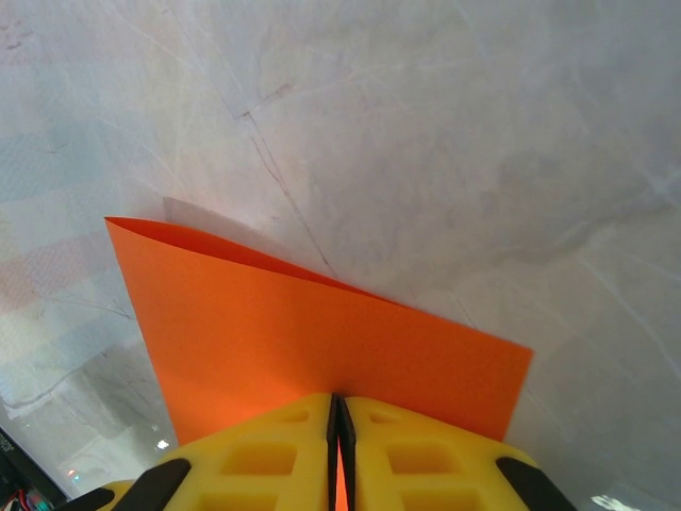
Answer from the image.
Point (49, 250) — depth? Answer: 149 millimetres.
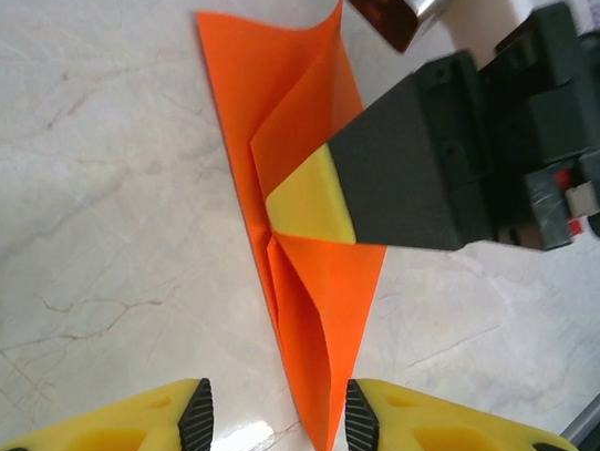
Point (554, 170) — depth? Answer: 128 millimetres.
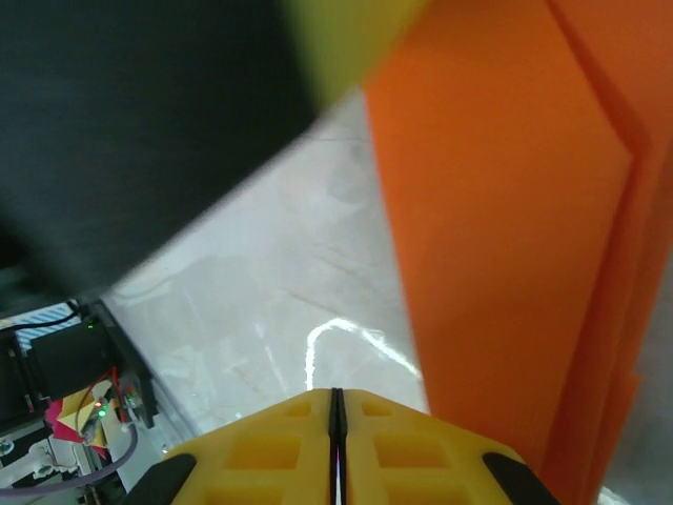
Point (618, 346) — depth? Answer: 65 millimetres.
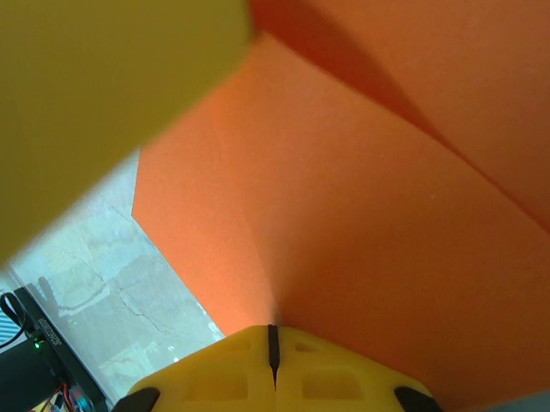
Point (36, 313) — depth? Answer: 381 millimetres.
